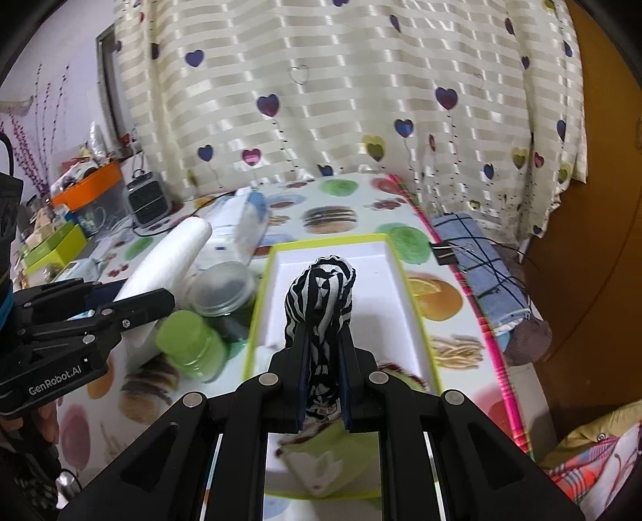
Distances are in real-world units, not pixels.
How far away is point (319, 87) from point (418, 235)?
1.321ft

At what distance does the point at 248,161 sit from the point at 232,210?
1.062 feet

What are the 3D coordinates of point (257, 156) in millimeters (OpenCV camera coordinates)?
(-158, -288, 573)

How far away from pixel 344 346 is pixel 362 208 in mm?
373

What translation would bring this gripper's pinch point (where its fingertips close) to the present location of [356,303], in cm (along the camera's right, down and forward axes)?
(4.0, 0.2, 13.6)

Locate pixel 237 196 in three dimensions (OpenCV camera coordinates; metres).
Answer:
(-0.127, -0.112, 0.358)

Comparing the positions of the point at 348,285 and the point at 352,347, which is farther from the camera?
the point at 348,285

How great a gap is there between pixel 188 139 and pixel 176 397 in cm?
59.8

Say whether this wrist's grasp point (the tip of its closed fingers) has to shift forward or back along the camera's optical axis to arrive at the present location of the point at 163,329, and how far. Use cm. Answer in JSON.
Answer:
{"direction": "forward", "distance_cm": 6.0}

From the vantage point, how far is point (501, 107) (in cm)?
42.1

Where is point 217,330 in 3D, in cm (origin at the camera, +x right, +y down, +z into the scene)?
(-9.9, 6.0, 22.2)

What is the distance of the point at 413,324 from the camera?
21.5 cm

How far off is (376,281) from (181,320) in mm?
214

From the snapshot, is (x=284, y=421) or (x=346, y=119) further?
(x=346, y=119)

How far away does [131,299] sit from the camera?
0.109m

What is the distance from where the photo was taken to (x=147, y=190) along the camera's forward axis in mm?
482

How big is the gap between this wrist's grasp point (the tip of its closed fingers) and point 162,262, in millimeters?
106

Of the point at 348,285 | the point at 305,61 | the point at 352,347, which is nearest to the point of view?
the point at 352,347

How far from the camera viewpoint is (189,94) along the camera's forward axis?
434mm

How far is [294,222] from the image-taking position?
0.426 metres

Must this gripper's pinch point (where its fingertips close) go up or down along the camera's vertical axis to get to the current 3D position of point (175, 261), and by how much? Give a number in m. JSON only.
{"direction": "up", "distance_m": 0.041}

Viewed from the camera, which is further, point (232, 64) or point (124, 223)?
point (124, 223)

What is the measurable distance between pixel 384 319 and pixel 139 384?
287 millimetres

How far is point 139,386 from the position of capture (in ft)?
0.657

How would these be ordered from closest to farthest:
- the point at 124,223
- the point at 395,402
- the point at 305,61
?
the point at 395,402 → the point at 305,61 → the point at 124,223

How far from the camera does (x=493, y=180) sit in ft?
1.819

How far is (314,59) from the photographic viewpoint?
0.403 meters
